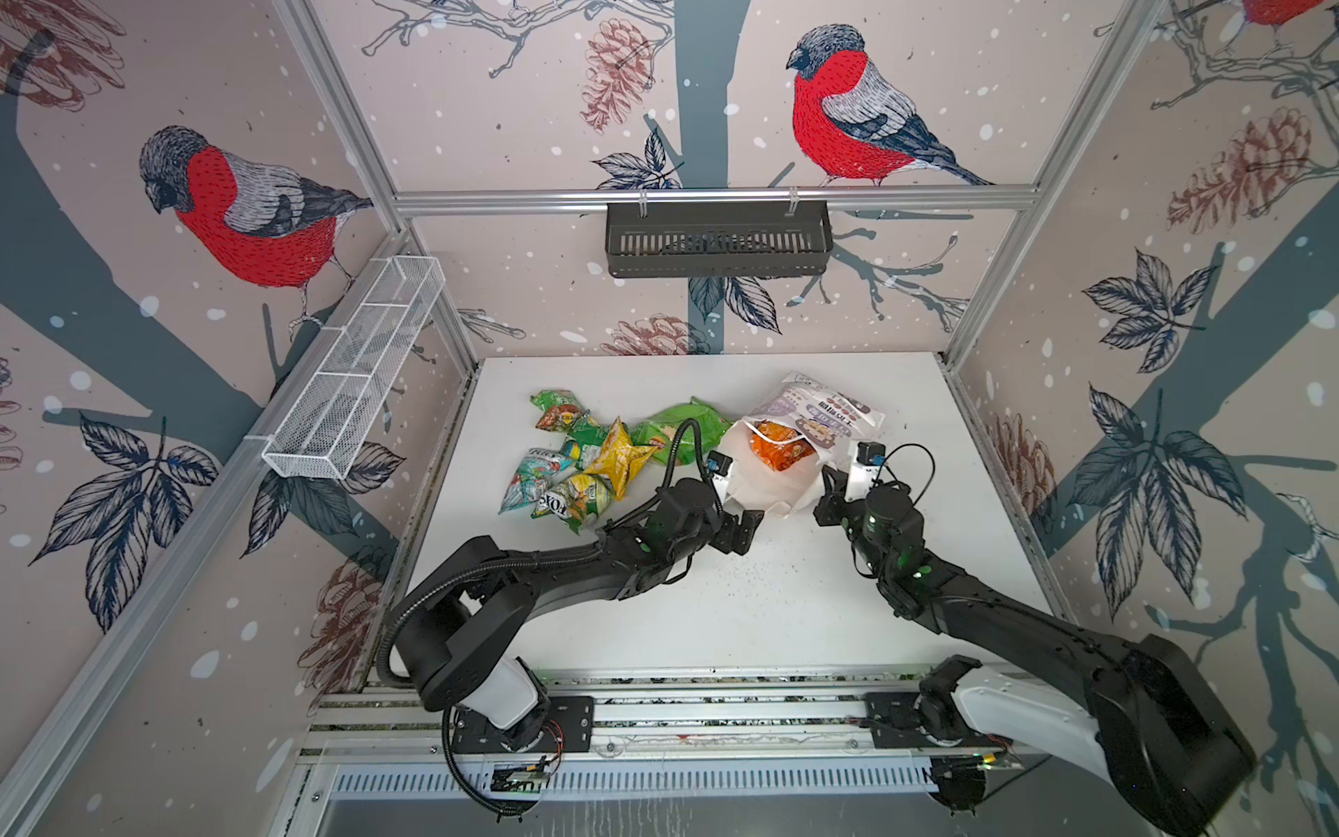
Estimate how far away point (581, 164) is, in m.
0.91
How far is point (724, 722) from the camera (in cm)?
75.7
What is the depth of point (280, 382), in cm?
70.5
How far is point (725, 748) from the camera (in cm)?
73.1
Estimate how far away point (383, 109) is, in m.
0.83
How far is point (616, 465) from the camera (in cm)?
93.5
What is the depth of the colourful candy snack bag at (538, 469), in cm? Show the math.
Physical span ~ 18.1 cm
Opposite edges: (502, 502), (573, 436)
Span in pixels = sqrt((573 - 502)**2 + (502 - 436)**2) = 97 px
Focal length ~ 510 px
Depth = focal length * physical span / span in pixels = 510 * 18.1 / 97 = 95.2 cm
